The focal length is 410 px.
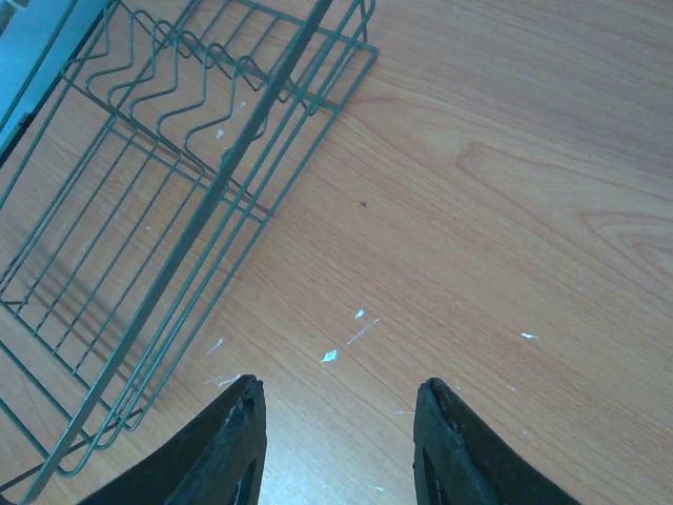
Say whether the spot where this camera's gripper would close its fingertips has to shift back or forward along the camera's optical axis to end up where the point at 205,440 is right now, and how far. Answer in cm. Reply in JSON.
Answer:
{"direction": "back", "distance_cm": 3.4}

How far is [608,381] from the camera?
0.251 meters

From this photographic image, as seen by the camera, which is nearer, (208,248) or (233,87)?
(208,248)

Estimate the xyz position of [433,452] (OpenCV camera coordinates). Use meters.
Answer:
(0.019, 0.039, 0.079)

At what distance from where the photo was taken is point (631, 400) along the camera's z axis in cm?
24.6

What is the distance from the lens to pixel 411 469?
274 mm

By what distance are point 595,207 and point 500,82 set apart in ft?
0.376

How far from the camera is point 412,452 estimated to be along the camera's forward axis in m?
0.276

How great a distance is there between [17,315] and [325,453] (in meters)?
0.334

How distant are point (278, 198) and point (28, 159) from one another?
305 mm

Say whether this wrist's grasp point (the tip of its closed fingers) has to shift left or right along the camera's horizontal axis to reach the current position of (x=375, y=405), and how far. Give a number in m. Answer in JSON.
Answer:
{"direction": "right", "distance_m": 0.027}

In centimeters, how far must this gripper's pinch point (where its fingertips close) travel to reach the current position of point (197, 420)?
3.7

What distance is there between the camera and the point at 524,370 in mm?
266

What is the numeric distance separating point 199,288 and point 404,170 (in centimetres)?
18.6

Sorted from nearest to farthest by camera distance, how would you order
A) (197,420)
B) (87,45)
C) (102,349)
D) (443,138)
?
(197,420) < (443,138) < (102,349) < (87,45)

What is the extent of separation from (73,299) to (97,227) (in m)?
0.071

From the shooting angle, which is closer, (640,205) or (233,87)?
(640,205)

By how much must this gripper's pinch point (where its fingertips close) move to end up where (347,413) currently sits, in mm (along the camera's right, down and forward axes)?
(7, 84, 198)

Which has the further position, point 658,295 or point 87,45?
point 87,45

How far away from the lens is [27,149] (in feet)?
1.453

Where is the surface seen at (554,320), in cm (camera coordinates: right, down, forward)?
(14.2, 4.5, 26.6)

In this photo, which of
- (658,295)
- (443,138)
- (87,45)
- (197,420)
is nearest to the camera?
(197,420)

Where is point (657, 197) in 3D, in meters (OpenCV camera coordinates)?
(0.207, -0.034, 0.262)

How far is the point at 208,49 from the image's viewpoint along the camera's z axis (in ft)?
1.277

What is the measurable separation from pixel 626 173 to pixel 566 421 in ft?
0.544

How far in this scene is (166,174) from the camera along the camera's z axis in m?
0.381

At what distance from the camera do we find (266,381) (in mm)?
316
